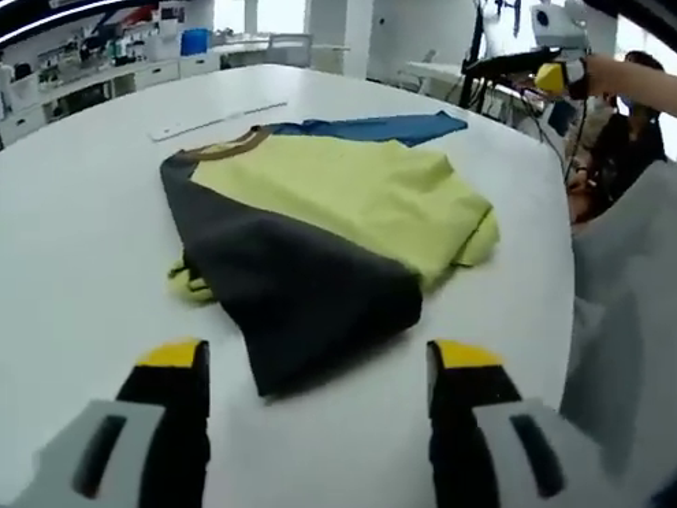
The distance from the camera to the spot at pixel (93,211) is 23 centimetres.
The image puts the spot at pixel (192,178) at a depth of 28 centimetres.
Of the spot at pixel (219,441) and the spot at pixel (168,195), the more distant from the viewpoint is the spot at pixel (168,195).
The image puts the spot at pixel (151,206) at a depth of 25 centimetres.
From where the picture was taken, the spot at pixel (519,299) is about 21 centimetres away.
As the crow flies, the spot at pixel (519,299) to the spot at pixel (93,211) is 43 centimetres.
